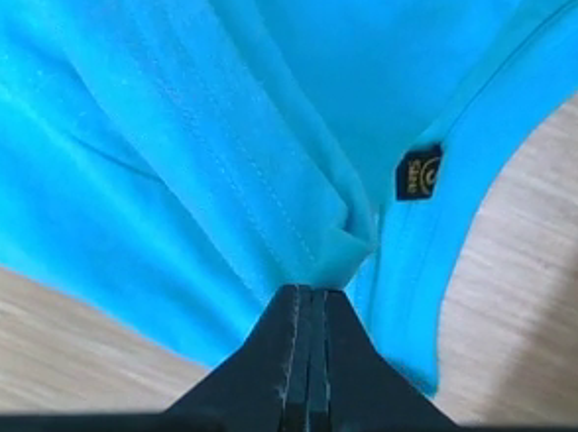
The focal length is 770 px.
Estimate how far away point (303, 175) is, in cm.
19.9
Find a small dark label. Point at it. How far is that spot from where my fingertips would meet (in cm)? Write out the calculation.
Where the fingertips would meet: pixel (310, 304), depth ≈ 14.9 cm
Small dark label: pixel (419, 171), depth ≈ 25.1 cm
Ahead = object depth - fingertip depth = 25.1 - 14.9 = 10.2 cm
Right of the fingertips ≈ 3.3 cm
Down from the fingertips ≈ -3.1 cm
Total distance = √(ahead² + right² + down²) = √(10.2² + 3.3² + (-3.1)²) = 11.2 cm
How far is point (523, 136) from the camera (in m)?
0.249
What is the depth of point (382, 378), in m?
0.097
